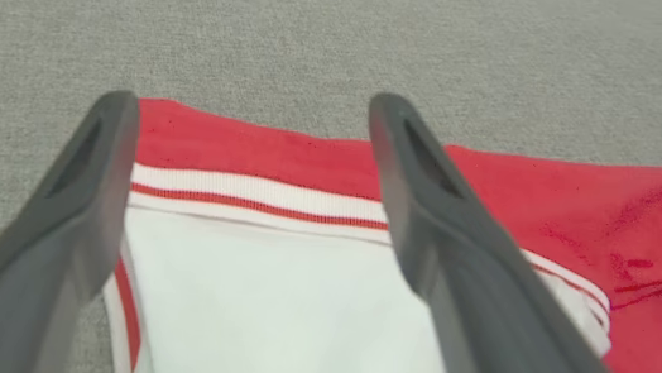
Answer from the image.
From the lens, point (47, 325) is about 7.0 centimeters away.
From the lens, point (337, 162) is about 23.6 centimeters away.
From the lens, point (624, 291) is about 23.5 centimeters away.
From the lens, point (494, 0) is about 39.7 centimeters away.
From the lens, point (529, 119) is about 30.5 centimeters away.
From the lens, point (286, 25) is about 30.9 centimeters away.
